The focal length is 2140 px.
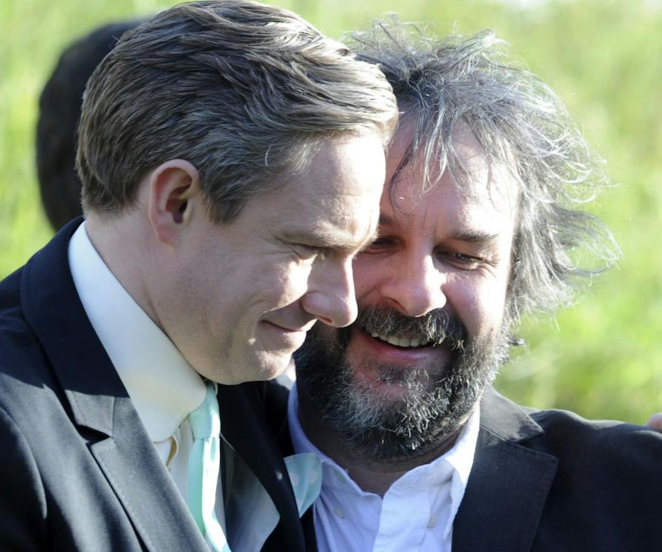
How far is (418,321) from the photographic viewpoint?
5.03 metres

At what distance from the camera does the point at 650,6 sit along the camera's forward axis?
2150cm

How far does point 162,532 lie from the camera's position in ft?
12.5

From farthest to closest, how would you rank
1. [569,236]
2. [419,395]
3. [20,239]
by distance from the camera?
[20,239] → [569,236] → [419,395]

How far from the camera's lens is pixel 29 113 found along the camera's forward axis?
420 inches

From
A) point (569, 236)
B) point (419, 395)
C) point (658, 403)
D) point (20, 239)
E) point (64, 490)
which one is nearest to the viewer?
point (64, 490)

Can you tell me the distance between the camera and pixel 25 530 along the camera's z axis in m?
3.46

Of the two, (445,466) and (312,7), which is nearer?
(445,466)

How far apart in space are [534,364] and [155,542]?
31.1 ft

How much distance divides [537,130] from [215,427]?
1697 millimetres

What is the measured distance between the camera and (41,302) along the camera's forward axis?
13.1 feet

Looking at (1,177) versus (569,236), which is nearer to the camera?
(569,236)

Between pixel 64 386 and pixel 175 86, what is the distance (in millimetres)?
599

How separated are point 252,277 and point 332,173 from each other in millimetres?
248

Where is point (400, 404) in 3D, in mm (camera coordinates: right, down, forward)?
(165, 305, 5109)

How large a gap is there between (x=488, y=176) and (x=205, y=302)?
1.39 m

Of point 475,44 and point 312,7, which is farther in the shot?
point 312,7

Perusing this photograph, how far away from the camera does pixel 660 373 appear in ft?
45.7

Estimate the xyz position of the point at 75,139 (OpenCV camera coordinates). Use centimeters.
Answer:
(-74, -39, 618)

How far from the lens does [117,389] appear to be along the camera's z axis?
3951 millimetres

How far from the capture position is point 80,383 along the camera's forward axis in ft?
12.7

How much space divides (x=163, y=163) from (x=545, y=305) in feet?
7.85

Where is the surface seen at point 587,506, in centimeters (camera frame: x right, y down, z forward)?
(59, 53, 492)
